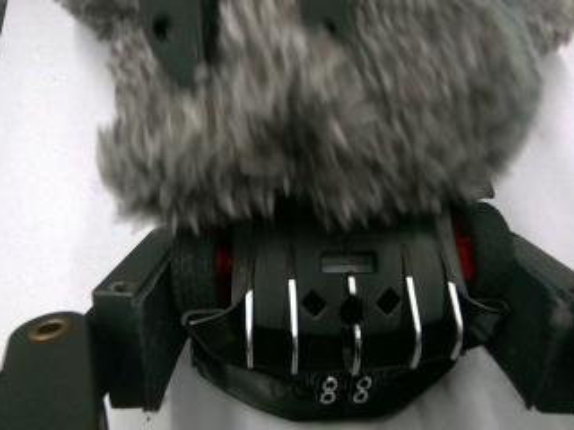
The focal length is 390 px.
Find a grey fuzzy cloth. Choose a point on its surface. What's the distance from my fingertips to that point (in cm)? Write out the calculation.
Where the fingertips would meet: at (320, 237), depth ≈ 11.2 cm
Grey fuzzy cloth: at (368, 126), depth ≈ 5.8 cm
Ahead = object depth − fingertip depth = 5.8 − 11.2 = -5.4 cm
Right of the fingertips ≈ 0.3 cm
Down from the fingertips ≈ -2.0 cm
Distance = √(ahead² + right² + down²) = √((-5.4)² + 0.3² + (-2.0)²) = 5.8 cm
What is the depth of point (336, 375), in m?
0.07
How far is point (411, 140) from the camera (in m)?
0.06
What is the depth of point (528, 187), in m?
0.12
